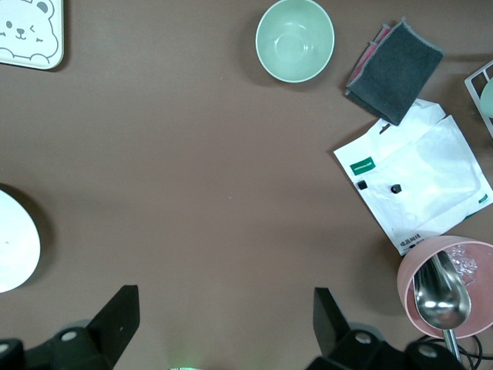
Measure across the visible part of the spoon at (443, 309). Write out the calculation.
Real size ~ 9.0 cm
Endpoints: (424, 320), (468, 296)
Apparent size = sqrt((468 - 424)**2 + (320 - 296)**2) = 50 px
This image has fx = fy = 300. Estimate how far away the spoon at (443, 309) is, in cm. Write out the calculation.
Depth = focal length * real size / apparent size = 300 * 9.0 / 50 = 54.0 cm
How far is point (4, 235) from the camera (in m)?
0.564
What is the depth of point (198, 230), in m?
0.577
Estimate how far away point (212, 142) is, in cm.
53.5
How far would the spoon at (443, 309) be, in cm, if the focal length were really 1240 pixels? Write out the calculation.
Depth = focal length * real size / apparent size = 1240 * 9.0 / 50 = 223.2 cm
